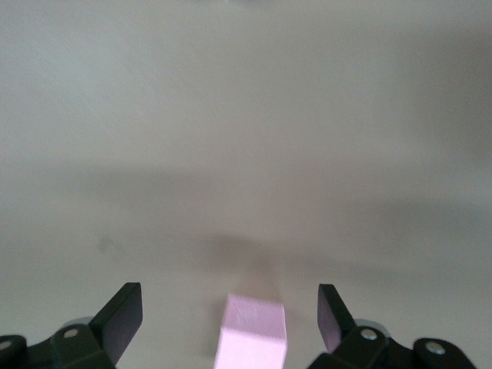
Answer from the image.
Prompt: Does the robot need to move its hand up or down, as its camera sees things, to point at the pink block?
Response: Down

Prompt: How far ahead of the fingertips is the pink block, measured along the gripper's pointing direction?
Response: Roughly 9.0 cm

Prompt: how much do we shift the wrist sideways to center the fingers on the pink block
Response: Right: 1.5 cm

